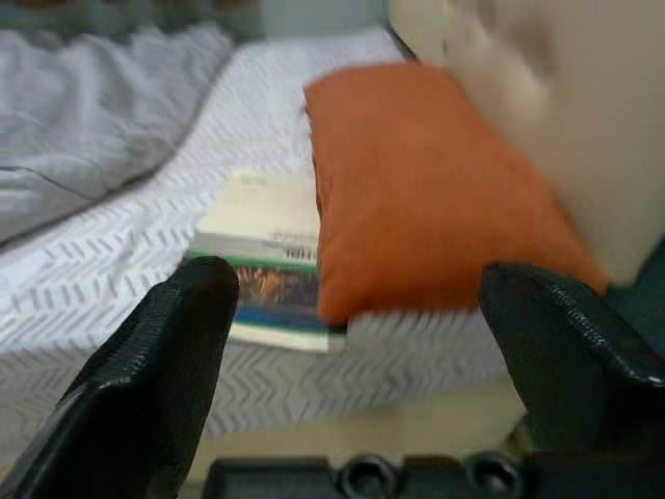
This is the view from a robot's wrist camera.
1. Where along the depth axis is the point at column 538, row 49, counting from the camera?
I'd estimate 448 millimeters.
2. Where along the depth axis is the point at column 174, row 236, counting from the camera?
I'd estimate 518 millimeters.
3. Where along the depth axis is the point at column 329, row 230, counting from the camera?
I'd estimate 395 millimeters.
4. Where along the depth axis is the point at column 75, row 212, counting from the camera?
I'd estimate 559 millimeters.
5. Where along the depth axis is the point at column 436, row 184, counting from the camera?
I'd estimate 387 millimeters.
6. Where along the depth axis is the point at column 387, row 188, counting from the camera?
I'd estimate 392 millimeters.
